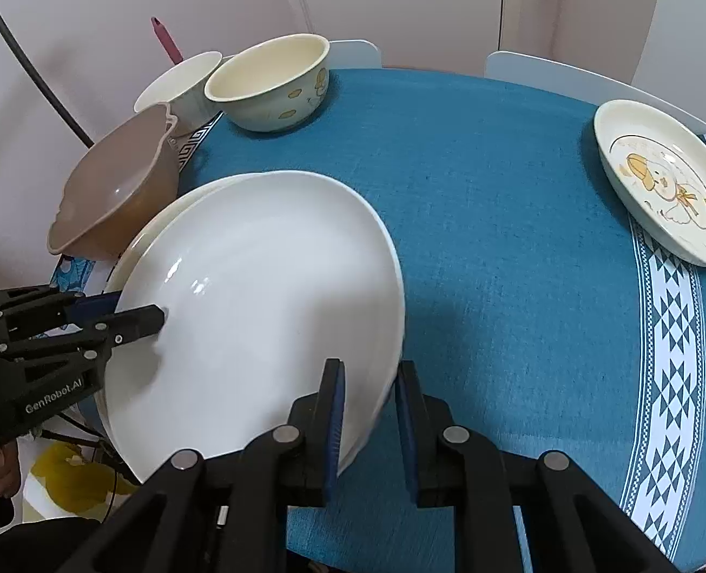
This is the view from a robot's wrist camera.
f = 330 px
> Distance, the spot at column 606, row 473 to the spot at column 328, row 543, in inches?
Roughly 5.9 inches in a straight line.
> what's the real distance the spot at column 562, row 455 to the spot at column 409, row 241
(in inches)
Roughly 5.7 inches.
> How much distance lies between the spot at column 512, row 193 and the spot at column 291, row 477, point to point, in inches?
Straight line: 7.8 inches.
